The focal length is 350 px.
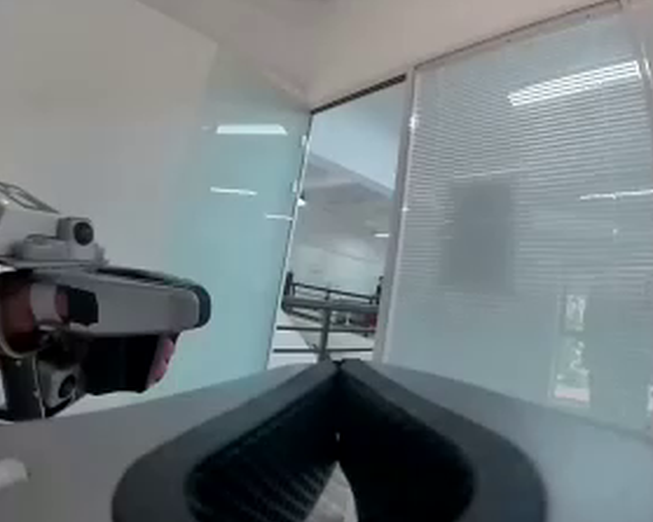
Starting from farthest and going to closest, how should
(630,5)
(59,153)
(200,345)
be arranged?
1. (200,345)
2. (59,153)
3. (630,5)

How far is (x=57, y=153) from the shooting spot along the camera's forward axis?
1235mm

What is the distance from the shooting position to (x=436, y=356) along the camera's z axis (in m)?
1.318

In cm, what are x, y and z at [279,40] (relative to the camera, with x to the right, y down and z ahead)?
(-33.8, -148.3, 211.4)

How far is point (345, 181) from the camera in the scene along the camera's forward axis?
2.044 m

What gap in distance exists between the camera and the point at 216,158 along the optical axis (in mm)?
1745

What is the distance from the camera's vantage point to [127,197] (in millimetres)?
1468

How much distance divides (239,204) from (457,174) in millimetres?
1137

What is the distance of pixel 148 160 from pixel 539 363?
1754mm

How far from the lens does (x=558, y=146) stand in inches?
41.21

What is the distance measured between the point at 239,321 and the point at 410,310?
3.257 ft

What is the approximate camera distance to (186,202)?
5.465ft

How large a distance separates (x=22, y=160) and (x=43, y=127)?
0.524 ft

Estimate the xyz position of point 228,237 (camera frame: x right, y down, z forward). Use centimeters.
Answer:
(-52.2, -11.6, 186.4)

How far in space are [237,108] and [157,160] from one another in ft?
1.752

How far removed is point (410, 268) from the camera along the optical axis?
1.460 m

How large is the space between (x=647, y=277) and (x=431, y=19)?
1.515 metres

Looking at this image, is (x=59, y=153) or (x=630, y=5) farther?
(x=59, y=153)

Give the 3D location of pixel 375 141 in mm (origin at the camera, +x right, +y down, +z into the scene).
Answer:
(271, -654, 1865)

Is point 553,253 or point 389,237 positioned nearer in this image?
point 553,253

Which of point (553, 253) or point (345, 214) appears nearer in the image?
point (553, 253)

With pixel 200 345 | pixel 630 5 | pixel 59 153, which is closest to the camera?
pixel 630 5

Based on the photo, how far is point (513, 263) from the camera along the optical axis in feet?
3.760
